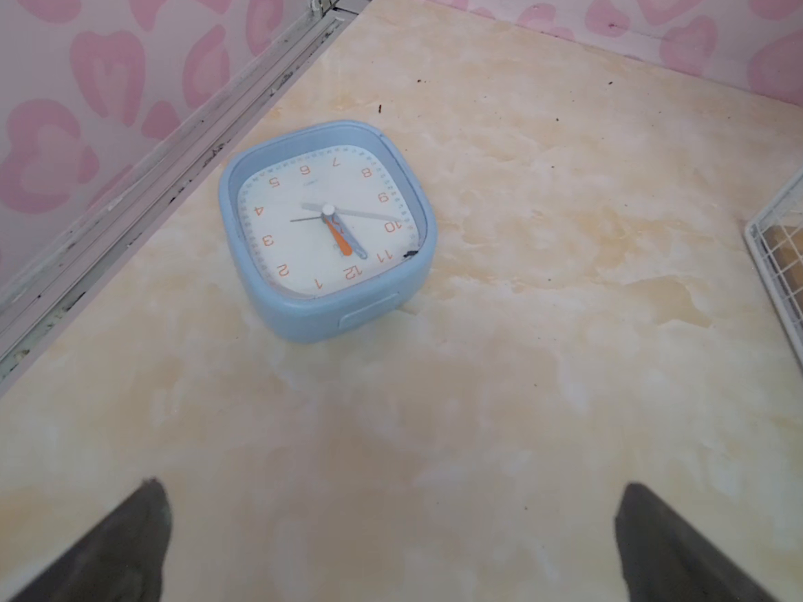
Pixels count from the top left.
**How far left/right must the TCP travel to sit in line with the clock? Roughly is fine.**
Left by 1 inch

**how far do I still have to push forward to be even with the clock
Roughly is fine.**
5 inches

